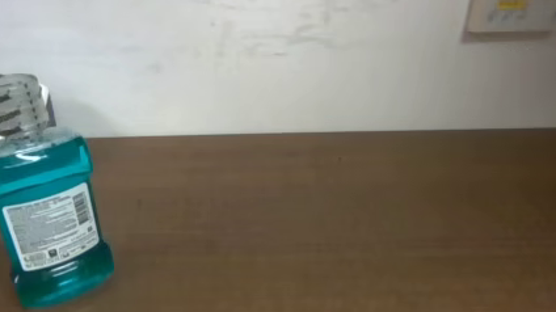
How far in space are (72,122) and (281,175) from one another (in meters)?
0.32

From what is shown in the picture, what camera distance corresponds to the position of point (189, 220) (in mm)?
430

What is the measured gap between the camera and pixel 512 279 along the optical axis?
1.225ft

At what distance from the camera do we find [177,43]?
572mm

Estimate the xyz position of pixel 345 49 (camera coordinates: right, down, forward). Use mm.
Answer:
(90, -145, 602)

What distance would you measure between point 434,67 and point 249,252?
40.4 centimetres

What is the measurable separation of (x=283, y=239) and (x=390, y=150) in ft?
0.86

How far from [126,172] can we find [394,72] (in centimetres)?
39.2

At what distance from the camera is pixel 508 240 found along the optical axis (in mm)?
425

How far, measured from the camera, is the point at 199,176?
516 millimetres

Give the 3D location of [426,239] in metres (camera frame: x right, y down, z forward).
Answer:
(0.142, 0.081, 0.420)

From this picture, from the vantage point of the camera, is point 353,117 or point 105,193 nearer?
point 105,193

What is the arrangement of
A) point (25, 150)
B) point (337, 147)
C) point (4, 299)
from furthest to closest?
point (337, 147) → point (4, 299) → point (25, 150)

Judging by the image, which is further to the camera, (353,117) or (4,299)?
(353,117)

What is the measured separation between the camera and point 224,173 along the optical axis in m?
0.53

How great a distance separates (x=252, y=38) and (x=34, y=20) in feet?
0.94

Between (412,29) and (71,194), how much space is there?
1.611ft

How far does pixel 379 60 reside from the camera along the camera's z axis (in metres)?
0.61

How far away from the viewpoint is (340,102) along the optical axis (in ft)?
2.09

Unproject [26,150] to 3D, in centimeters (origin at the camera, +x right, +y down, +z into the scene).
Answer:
(-16.7, -0.4, 26.8)

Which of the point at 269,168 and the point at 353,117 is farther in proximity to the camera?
the point at 353,117

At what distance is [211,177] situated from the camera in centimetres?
51.4

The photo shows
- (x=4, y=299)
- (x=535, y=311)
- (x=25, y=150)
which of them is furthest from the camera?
(x=535, y=311)
